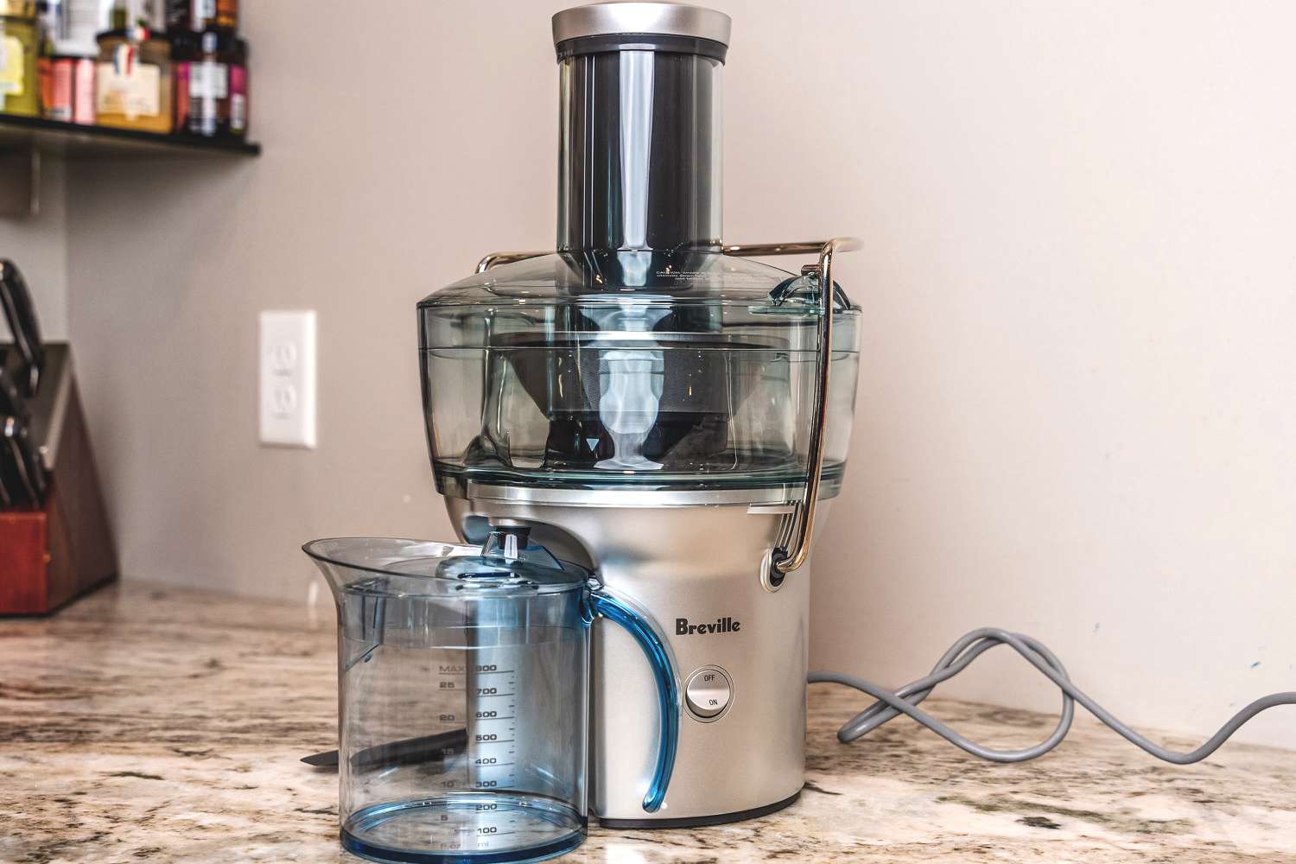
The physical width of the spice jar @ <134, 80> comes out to 60 millimetres.
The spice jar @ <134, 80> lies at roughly 1660 millimetres from the camera.
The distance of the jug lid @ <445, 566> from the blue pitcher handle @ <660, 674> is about 119 millimetres.
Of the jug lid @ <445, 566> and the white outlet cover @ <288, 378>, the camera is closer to the jug lid.
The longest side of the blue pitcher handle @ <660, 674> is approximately 114 millimetres.
